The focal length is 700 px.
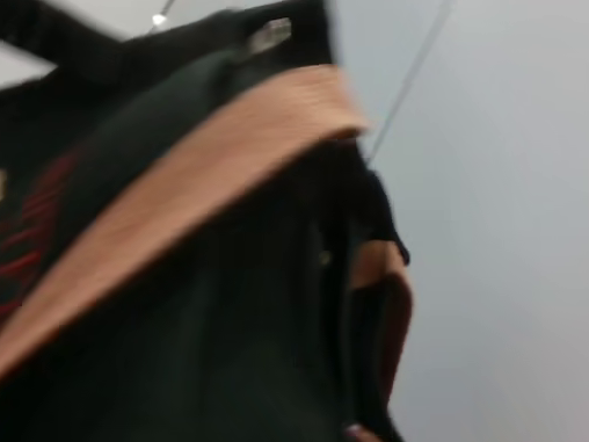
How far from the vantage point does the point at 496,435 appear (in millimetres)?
545

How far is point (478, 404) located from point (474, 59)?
1.075ft

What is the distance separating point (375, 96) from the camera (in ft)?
2.33

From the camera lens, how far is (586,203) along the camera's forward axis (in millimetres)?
579

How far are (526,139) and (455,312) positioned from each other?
170 mm

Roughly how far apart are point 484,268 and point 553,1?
0.28m

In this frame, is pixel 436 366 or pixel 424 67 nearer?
pixel 436 366

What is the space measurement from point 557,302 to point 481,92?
21.6 cm

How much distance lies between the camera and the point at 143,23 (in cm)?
88.4

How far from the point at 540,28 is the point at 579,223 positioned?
0.20 metres

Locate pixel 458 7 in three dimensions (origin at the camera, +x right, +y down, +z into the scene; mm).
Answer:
(168, -218, 712)

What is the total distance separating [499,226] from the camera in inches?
23.73

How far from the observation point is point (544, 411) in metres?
0.54

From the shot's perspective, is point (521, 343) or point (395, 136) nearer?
point (521, 343)

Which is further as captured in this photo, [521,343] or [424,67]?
[424,67]

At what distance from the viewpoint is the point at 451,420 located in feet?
1.85

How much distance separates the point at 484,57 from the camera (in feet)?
2.21

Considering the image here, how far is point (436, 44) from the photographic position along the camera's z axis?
70.6 centimetres

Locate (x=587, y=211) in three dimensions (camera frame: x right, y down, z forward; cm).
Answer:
(24.3, -0.8, 57.6)

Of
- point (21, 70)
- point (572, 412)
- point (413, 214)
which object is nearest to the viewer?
point (572, 412)

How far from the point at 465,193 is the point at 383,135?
11.0 cm

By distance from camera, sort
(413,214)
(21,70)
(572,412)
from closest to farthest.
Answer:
1. (572,412)
2. (413,214)
3. (21,70)

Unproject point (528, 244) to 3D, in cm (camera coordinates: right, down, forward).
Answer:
(19.7, 2.0, 58.6)
